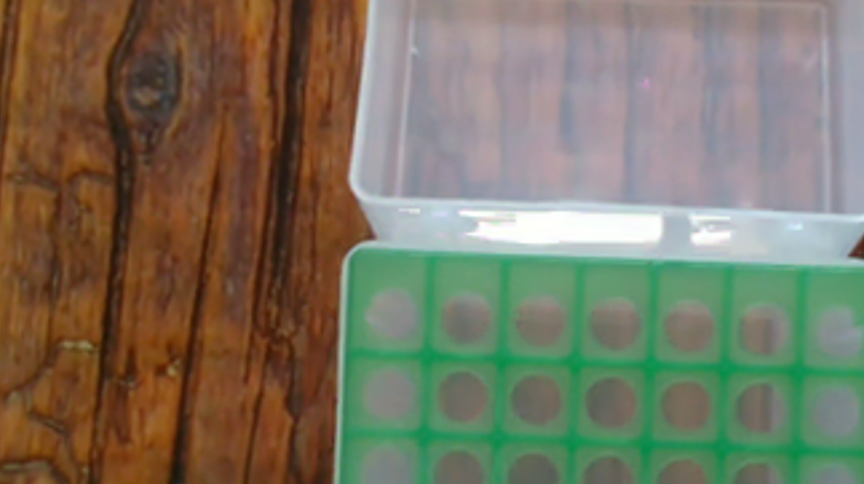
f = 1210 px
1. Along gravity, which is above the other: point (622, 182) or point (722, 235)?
point (722, 235)
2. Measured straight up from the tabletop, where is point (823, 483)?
~5.4 inches
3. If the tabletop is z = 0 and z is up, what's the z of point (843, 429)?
~5.3 inches
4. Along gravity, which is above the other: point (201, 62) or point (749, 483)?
point (749, 483)
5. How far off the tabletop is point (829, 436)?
~5.3 inches
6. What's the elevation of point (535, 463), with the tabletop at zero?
~5.4 inches
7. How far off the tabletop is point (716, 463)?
~5.4 inches
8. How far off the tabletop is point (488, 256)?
~5.3 inches
